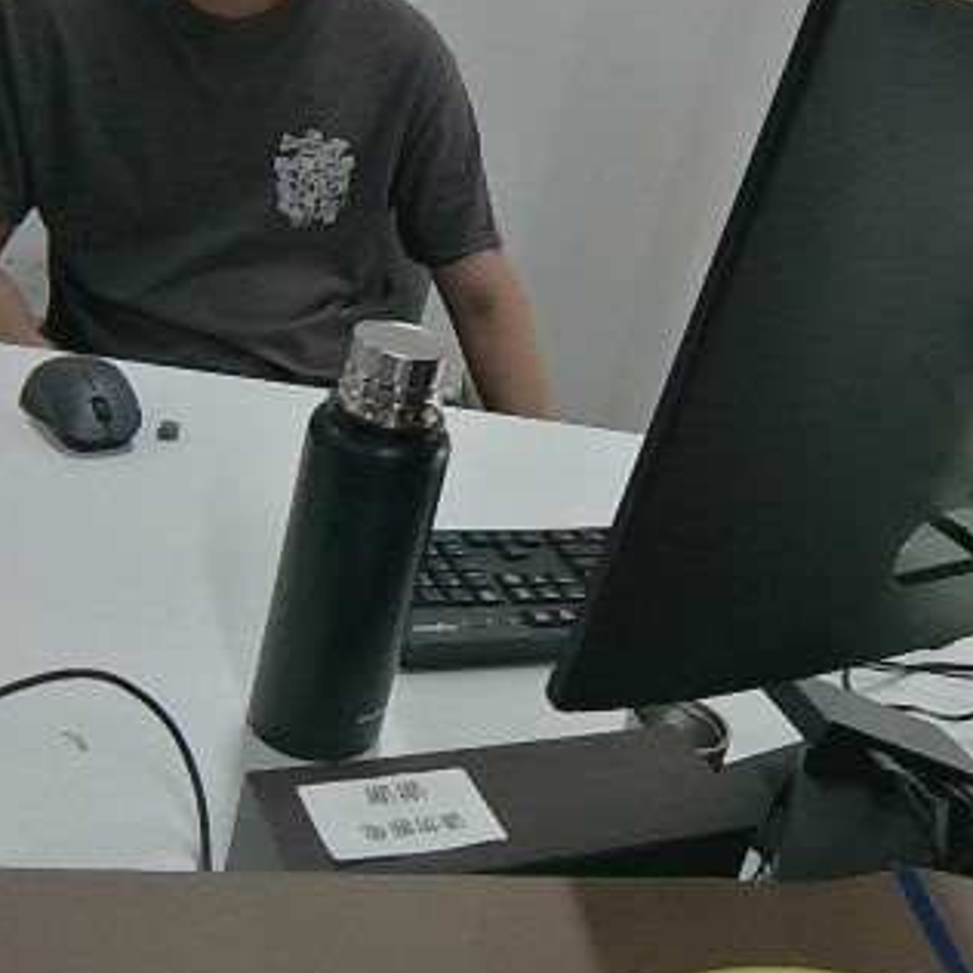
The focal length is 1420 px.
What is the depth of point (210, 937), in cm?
47.5
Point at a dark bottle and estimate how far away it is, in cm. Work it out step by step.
Location: (355, 549)
Edges: (286, 524), (421, 558)
Size in the image = sqrt((421 - 286)^2 + (558 - 524)^2) = 139 px
Physical size: about 6.7 cm
Depth = focal length * physical size / size in the image = 1420 * 6.7 / 139 = 68.4 cm
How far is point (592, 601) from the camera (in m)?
0.573
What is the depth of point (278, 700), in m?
0.726
